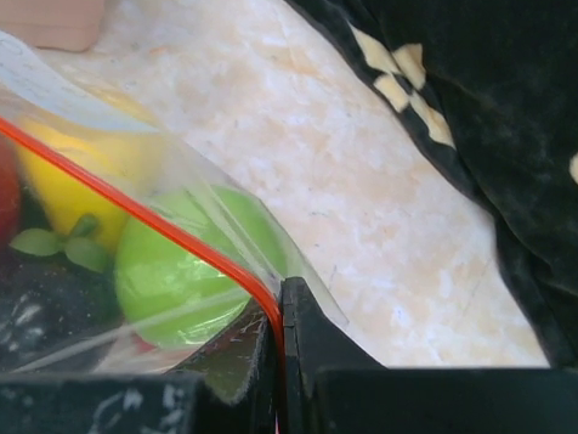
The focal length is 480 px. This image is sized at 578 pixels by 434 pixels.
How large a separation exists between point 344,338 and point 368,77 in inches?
15.88

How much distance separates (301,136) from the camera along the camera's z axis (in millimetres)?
424

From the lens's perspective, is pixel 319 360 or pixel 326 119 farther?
pixel 326 119

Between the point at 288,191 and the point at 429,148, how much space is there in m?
0.15

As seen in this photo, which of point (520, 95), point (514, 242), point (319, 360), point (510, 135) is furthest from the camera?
point (514, 242)

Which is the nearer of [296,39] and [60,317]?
[60,317]

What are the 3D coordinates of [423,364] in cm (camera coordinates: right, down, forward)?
(11.1, 12.2, 39.1)

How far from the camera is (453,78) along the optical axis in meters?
0.42

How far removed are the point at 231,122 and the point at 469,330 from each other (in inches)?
10.84

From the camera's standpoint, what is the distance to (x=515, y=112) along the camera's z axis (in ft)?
1.24

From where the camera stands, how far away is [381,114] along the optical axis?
0.46 metres

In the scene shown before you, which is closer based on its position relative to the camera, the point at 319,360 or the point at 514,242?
the point at 319,360

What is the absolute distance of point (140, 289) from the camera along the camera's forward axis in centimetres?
19.4

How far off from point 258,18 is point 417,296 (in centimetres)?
29.4

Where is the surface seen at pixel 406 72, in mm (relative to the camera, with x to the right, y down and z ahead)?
(117, -144, 470)

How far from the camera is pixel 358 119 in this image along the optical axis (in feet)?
1.48

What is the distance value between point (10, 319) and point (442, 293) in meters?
0.34

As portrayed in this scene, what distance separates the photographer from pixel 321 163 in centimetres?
42.1

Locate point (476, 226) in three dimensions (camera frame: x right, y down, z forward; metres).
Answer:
(0.181, 0.009, 0.455)

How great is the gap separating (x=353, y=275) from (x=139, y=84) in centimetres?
23.6

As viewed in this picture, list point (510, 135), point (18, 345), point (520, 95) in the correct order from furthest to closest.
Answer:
1. point (510, 135)
2. point (520, 95)
3. point (18, 345)

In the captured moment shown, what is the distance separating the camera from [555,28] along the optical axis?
0.34m

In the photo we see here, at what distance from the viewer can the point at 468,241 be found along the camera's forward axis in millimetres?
446
